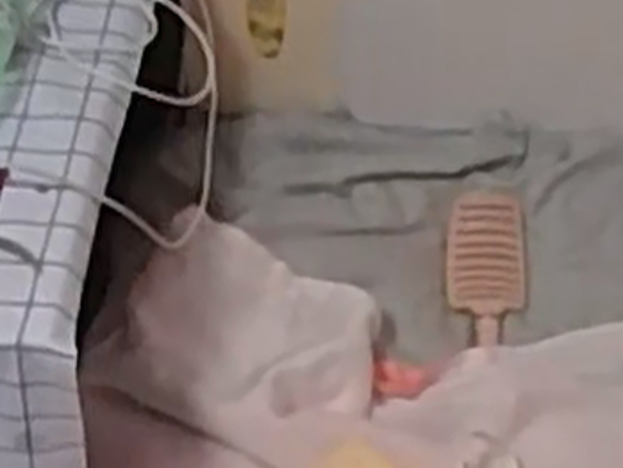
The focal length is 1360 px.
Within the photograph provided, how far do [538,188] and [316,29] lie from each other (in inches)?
13.50

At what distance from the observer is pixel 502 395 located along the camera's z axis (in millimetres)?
1096

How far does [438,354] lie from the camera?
115.4 cm

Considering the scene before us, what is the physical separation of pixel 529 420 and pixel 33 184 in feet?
1.451

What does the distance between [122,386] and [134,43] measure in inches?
10.33

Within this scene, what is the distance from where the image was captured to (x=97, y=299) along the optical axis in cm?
115.2

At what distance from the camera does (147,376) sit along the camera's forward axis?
1061mm

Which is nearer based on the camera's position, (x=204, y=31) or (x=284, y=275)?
(x=204, y=31)

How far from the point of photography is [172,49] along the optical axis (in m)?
1.043

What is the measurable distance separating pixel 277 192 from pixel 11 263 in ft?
1.269

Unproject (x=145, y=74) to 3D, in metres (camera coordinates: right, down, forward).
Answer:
(-0.126, -0.122, 1.045)

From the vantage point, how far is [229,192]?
1.183 m

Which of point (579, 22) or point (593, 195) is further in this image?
point (579, 22)

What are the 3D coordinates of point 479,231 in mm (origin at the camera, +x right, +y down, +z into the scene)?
(150, -2, 1204)

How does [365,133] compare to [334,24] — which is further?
[334,24]

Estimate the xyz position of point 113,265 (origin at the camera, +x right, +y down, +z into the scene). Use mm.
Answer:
(-161, 25, 1131)

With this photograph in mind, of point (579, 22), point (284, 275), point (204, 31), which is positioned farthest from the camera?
point (579, 22)

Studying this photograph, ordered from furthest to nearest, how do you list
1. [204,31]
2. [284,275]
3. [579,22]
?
[579,22]
[284,275]
[204,31]

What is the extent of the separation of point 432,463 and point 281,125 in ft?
1.233

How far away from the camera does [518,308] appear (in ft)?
3.838

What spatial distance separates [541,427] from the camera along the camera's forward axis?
1.089m

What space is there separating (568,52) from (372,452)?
22.21 inches

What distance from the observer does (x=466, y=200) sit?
1218 mm
